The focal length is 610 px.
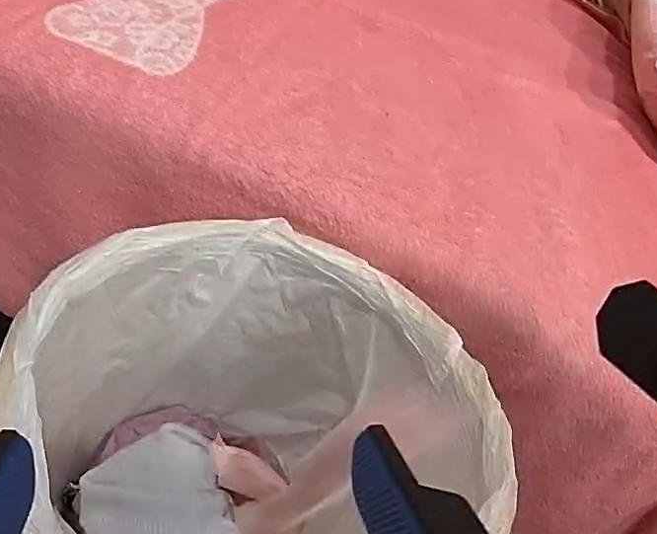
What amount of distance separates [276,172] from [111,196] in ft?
0.343

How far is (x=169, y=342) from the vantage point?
0.351 m

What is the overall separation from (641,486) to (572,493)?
52mm

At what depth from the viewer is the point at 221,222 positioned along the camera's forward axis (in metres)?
0.313

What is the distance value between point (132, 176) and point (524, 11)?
56.3cm

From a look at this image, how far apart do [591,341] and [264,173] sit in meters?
0.219

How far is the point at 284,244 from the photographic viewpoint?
1.071 feet

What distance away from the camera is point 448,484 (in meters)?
0.303

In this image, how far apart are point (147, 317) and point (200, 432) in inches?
4.78

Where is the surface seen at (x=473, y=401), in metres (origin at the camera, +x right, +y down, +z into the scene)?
(0.077, 0.068, 0.306)

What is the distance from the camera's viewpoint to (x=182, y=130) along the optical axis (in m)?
0.329

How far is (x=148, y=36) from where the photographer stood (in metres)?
0.367

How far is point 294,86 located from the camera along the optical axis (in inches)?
15.41

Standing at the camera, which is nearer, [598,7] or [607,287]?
[607,287]

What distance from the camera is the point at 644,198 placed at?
482 mm

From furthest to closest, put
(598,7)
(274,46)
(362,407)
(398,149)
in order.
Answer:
(598,7), (274,46), (398,149), (362,407)

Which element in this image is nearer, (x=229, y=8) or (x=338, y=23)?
(x=229, y=8)

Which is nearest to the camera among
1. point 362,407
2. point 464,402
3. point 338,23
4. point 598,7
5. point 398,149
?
point 464,402

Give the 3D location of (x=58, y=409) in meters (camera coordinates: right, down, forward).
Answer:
(-0.145, 0.078, 0.301)

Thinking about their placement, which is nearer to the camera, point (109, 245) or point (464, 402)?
point (109, 245)

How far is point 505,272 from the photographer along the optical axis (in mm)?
347

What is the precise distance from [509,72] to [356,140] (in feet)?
0.784

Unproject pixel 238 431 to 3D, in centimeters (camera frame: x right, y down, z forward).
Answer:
(-6.3, 12.0, 43.0)
